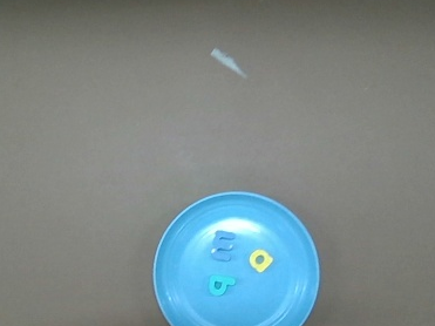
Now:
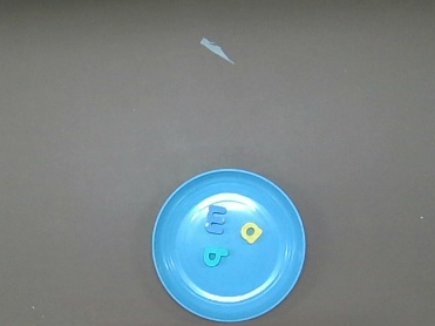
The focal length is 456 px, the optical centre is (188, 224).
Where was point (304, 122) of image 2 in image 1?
[320, 143]
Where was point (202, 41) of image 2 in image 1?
[213, 52]
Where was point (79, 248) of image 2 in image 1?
[74, 271]
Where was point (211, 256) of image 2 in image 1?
[217, 284]
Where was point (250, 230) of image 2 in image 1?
[259, 258]
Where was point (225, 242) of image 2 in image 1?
[232, 270]
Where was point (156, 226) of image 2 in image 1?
[158, 252]
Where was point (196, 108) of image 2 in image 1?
[204, 124]
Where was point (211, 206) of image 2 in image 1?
[218, 231]
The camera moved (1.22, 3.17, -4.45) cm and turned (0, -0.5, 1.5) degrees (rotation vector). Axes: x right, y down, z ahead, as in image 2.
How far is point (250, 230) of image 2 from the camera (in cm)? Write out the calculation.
Match in image 1: (259, 258)
Lens distortion: small
Corrected for the turn = (259, 258) rotated by (0, 0.5, -1.5) degrees = (264, 256)
Shift in y = 256 - 230 = 26 px
Pixels from centre = 256 - 224 = 32 px
Depth = (focal length * move down - pixels from centre * move ahead) / shift = (456 * 3.17 - 32 * (-4.45)) / 26 = (1445.52 - (-142.4)) / 26 = 1587.92 / 26 = 61.1 cm
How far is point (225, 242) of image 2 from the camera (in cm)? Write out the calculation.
Match in image 1: (232, 270)
Lens distortion: small
Corrected for the turn = (232, 270) rotated by (0, 0.5, -1.5) degrees = (237, 269)
Shift in y = 269 - 242 = 27 px
Pixels from centre = 269 - 224 = 45 px
Depth = (focal length * move down - pixels from centre * move ahead) / shift = (456 * 3.17 - 45 * (-4.45)) / 27 = (1445.52 - (-200.25)) / 27 = 1645.77 / 27 = 61.0 cm
